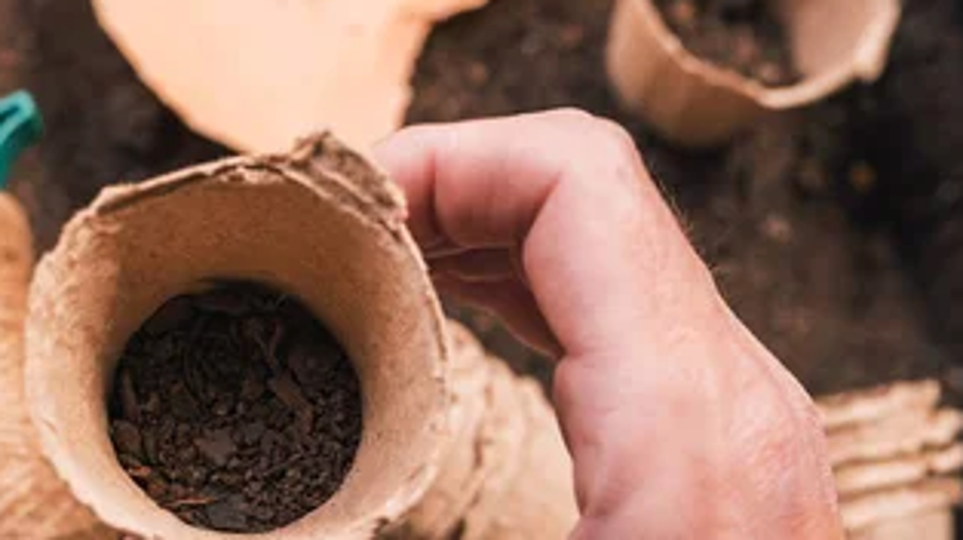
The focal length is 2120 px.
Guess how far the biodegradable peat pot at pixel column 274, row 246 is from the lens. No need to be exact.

Its depth is about 0.32 meters.

